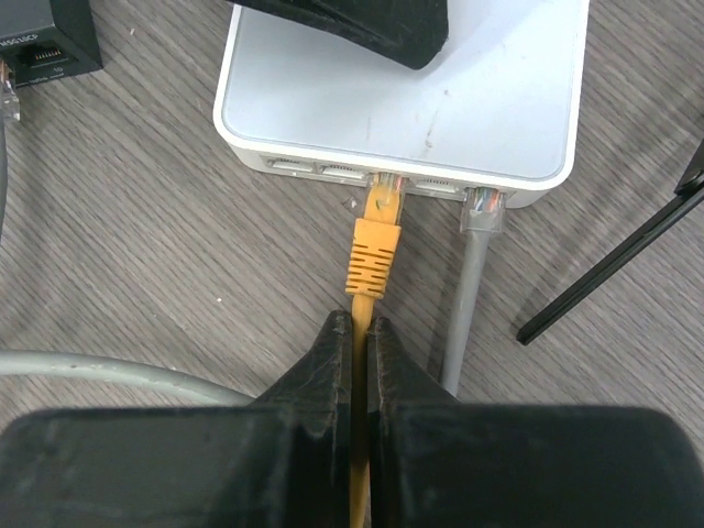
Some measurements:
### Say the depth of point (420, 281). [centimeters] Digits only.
15.3

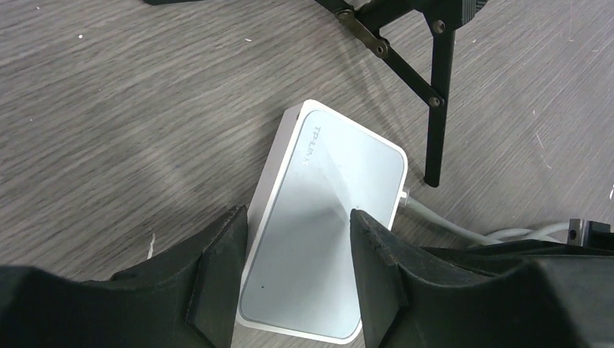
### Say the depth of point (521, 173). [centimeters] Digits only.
26.9

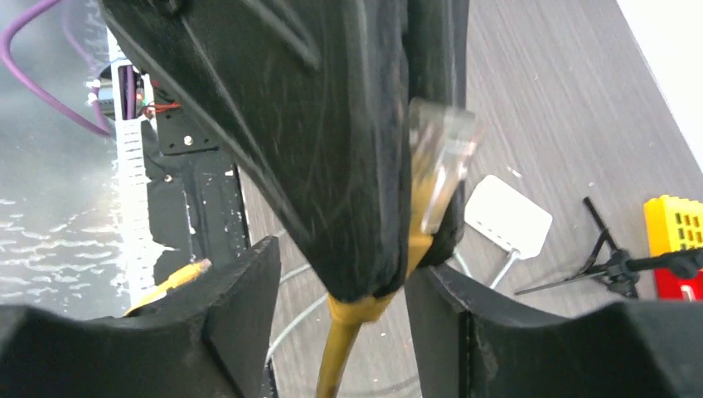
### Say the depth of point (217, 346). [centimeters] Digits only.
7.7

